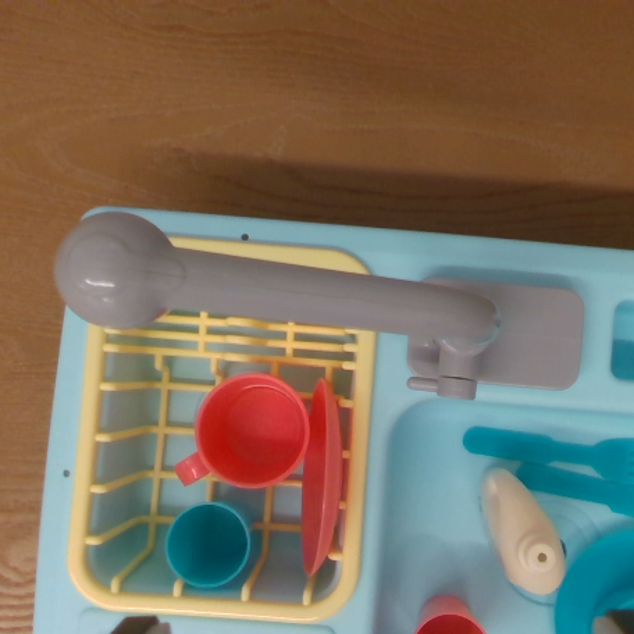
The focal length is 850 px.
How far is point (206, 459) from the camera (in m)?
0.433
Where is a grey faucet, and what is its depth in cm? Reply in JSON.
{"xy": [120, 271], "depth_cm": 23.1}
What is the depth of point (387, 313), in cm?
25.8
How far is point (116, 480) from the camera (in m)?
0.439
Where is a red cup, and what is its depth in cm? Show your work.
Location: (252, 423)
Edge pixels: (240, 485), (245, 374)
Apparent size = √((245 - 240)² + (485 - 374)²) = 111 px
Actual size ≈ 5.7 cm
Depth = focal length · actual size / apparent size = 850 · 5.7 / 111 = 43.6 cm
